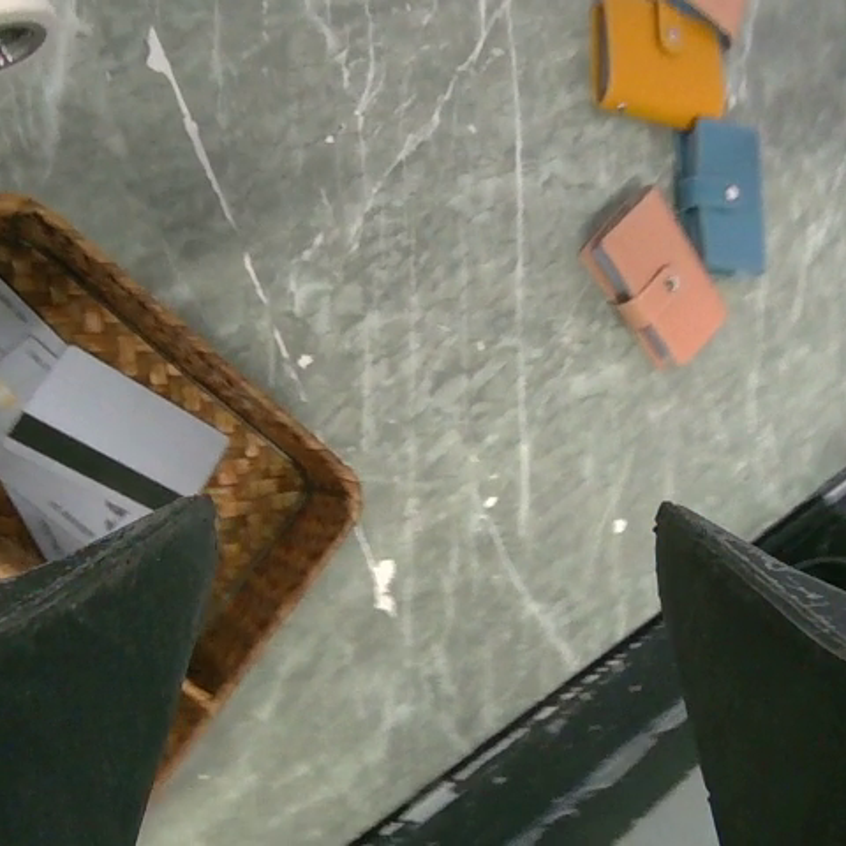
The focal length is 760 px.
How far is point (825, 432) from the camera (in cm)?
63.7
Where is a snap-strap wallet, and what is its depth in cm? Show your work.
Position in the image: (638, 256)
Edge pixels: (613, 215), (702, 344)
Apparent size = √((702 - 613)² + (344 - 215)²) = 157 px
Physical size ≈ 10.8 cm
Depth = focal length × physical size / apparent size = 760 × 10.8 / 157 = 52.3 cm
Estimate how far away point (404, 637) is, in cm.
43.8
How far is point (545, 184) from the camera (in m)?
0.49
